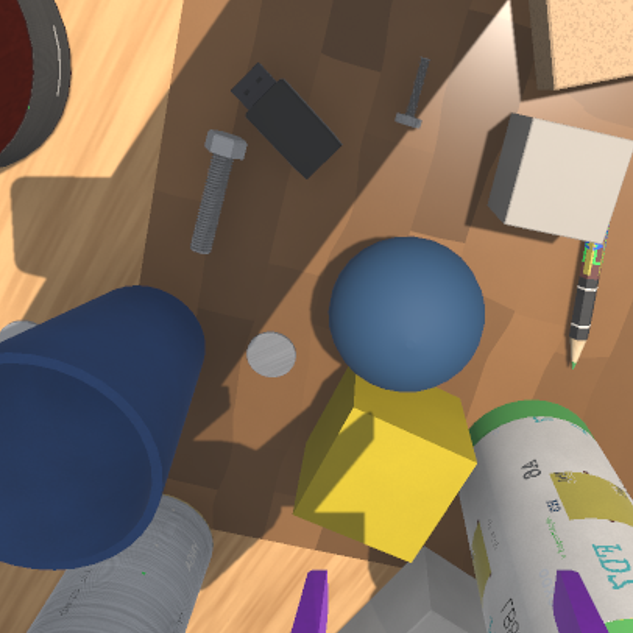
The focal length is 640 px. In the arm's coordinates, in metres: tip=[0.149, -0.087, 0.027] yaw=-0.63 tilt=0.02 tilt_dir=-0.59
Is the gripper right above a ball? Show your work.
Ball: pixel (406, 314)
Where the gripper would land: (409, 342)
Offset right in the image ~ -0.001 m
Offset up in the image ~ 0.009 m
Image right, in the arm's axes = (cos(yaw), sin(yaw)) = (cos(-0.63), sin(-0.63)) = (0.808, -0.589)
Image up, in the arm's axes = (-sin(yaw), cos(yaw)) = (0.589, 0.808)
Move = offset right * image right + offset up * image up = -0.001 * (0.808, -0.589) + 0.009 * (0.589, 0.808) = (0.004, 0.008) m
Target = tip + move = (0.149, -0.087) + (0.004, 0.008) = (0.153, -0.079) m
Length of the move = sqrt(0.004**2 + 0.008**2) = 0.009 m
Lined up (within 0.02 m)? 0.009 < 0.02, so yes
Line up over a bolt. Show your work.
Bolt: pixel (415, 97)
Where the gripper would land: (409, 342)
Offset right in the image ~ 0.004 m
Offset up in the image ~ 0.073 m
Image right, in the arm's axes = (cos(yaw), sin(yaw)) = (cos(-0.63), sin(-0.63)) = (0.808, -0.589)
Image up, in the arm's axes = (-sin(yaw), cos(yaw)) = (0.589, 0.808)
Move = offset right * image right + offset up * image up = 0.004 * (0.808, -0.589) + 0.073 * (0.589, 0.808) = (0.046, 0.057) m
Target = tip + move = (0.149, -0.087) + (0.046, 0.057) = (0.195, -0.030) m
Length of the move = sqrt(0.046**2 + 0.057**2) = 0.073 m
Already lined up (within 0.02 m)? 0.073 >= 0.02, so no
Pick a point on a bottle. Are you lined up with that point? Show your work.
Bottle: pixel (590, 529)
Where the gripper would land: (409, 342)
Offset right in the image ~ 0.057 m
Offset up in the image ~ -0.050 m
Image right, in the arm's axes = (cos(yaw), sin(yaw)) = (cos(-0.63), sin(-0.63)) = (0.808, -0.589)
Image up, in the arm's axes = (-sin(yaw), cos(yaw)) = (0.589, 0.808)
Move = offset right * image right + offset up * image up = 0.057 * (0.808, -0.589) + (-0.050) * (0.589, 0.808) = (0.017, -0.074) m
Target = tip + move = (0.149, -0.087) + (0.017, -0.074) = (0.166, -0.161) m
Length of the move = sqrt(0.017**2 + (-0.074)**2) = 0.076 m
Lined up (within 0.02 m)? 0.076 >= 0.02, so no
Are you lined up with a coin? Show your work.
Coin: pixel (272, 354)
Where the gripper would land: (409, 342)
Offset right in the image ~ -0.053 m
Offset up in the image ~ -0.029 m
Image right, in the arm's axes = (cos(yaw), sin(yaw)) = (cos(-0.63), sin(-0.63)) = (0.808, -0.589)
Image up, in the arm's axes = (-sin(yaw), cos(yaw)) = (0.589, 0.808)
Move = offset right * image right + offset up * image up = -0.053 * (0.808, -0.589) + (-0.029) * (0.589, 0.808) = (-0.060, 0.008) m
Target = tip + move = (0.149, -0.087) + (-0.060, 0.008) = (0.089, -0.079) m
Length of the move = sqrt((-0.060)**2 + 0.008**2) = 0.061 m
Lined up (within 0.02 m)? 0.061 >= 0.02, so no
